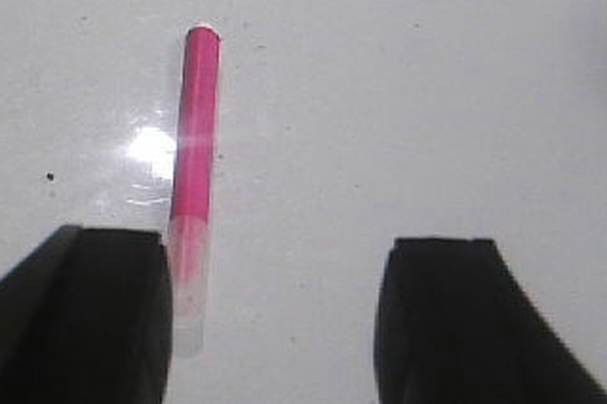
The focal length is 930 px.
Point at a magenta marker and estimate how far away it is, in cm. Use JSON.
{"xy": [198, 90], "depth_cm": 39.3}
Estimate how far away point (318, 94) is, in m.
0.411
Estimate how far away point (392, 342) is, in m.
0.105
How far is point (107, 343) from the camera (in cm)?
9.4
